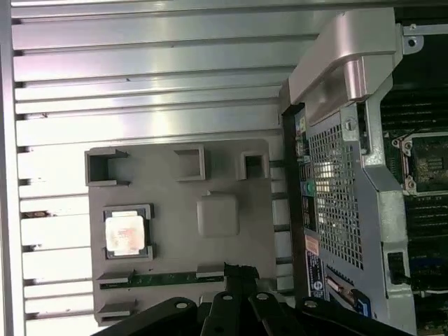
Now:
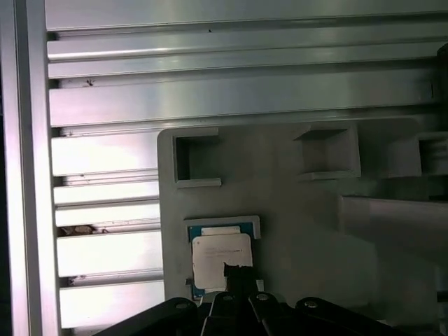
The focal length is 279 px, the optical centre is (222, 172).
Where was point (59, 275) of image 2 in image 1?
[23, 244]
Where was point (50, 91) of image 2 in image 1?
[17, 122]
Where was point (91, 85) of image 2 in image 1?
[46, 116]
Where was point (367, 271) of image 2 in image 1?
[228, 243]
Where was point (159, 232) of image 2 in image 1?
[88, 215]
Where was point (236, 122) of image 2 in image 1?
[142, 142]
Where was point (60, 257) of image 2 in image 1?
[23, 233]
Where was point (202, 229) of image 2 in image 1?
[112, 213]
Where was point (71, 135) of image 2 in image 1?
[32, 151]
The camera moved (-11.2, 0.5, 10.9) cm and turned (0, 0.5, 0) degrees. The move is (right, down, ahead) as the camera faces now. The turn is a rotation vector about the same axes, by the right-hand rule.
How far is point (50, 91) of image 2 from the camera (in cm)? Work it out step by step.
Same point in image 1: (17, 122)
Lens distortion: small
Without the rotation = (17, 122) rotated by (0, -0.5, 0) degrees = (13, 122)
Parallax in x = 13 - 50 = -37 px
Pixels from centre = 13 - 222 = -209 px
Depth = (focal length * move right - pixels from centre * move ahead) / parallax = (279 * (-11.2) - (-209) * 10.9) / (-37) = (-3124.8 - (-2278.1)) / (-37) = -846.7 / (-37) = 22.9 cm
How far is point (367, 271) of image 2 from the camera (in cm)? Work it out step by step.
Same point in image 1: (228, 243)
Lens distortion: small
Without the rotation = (228, 243) rotated by (0, -0.5, 0) degrees = (226, 243)
Parallax in x = 226 - 367 = -141 px
Pixels from centre = 226 - 222 = 4 px
Depth = (focal length * move right - pixels from centre * move ahead) / parallax = (279 * (-11.2) - 4 * 10.9) / (-141) = (-3124.8 - 43.6) / (-141) = -3168.4 / (-141) = 22.5 cm
